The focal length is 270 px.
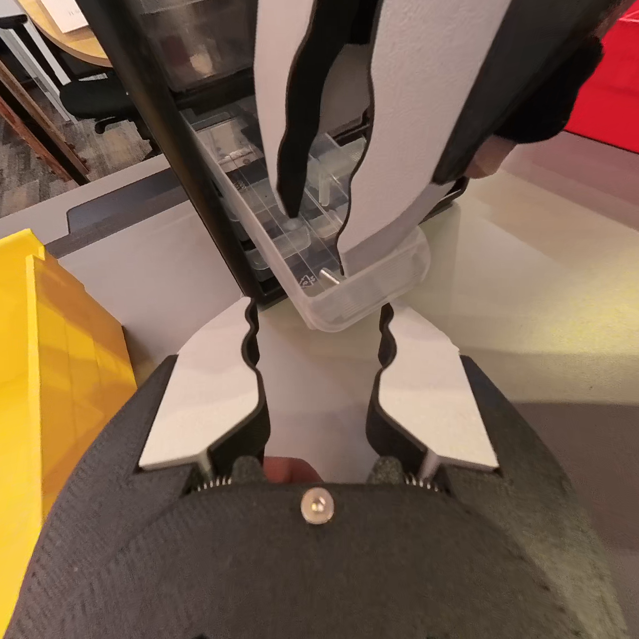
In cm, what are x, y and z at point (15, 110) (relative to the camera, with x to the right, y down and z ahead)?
(-137.7, -94.7, 121.3)

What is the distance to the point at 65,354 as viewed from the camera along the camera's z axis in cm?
15.3

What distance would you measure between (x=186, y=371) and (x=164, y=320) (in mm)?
212

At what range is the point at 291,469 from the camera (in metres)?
0.18

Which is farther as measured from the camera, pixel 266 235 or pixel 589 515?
pixel 589 515

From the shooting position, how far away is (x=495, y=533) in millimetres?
46

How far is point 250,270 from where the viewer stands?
21.4 centimetres

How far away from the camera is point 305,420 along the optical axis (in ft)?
0.64

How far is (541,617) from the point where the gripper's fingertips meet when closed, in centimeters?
12.1

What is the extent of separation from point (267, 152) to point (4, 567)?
0.943 feet

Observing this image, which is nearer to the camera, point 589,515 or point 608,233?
point 589,515

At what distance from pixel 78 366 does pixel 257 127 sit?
0.18 m

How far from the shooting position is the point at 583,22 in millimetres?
43

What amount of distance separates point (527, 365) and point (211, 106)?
261 mm

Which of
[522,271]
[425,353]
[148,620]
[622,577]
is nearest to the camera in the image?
[148,620]

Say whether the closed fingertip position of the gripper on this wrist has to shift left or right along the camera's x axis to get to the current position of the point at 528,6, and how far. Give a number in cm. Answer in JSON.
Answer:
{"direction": "right", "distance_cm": 3.5}

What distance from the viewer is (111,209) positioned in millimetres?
392

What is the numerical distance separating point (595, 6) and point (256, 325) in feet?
0.38

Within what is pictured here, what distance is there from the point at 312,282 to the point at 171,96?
0.346 ft

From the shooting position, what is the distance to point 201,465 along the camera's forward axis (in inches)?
2.38

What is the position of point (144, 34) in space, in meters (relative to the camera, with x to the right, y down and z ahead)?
(-0.069, -0.113, 0.106)

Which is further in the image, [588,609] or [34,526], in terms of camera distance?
[34,526]

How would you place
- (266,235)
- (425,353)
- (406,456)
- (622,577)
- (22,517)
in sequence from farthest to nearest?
(22,517) > (622,577) > (266,235) > (425,353) > (406,456)

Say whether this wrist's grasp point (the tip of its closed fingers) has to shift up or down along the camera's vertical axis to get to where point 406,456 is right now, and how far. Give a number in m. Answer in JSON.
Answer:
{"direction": "down", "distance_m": 0.044}

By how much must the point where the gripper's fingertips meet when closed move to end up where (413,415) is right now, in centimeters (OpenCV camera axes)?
(2.4, 3.5, -7.3)

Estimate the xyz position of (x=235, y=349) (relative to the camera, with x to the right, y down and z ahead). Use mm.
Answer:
(-28, 10, 91)

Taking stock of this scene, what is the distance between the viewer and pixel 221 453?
0.06 metres
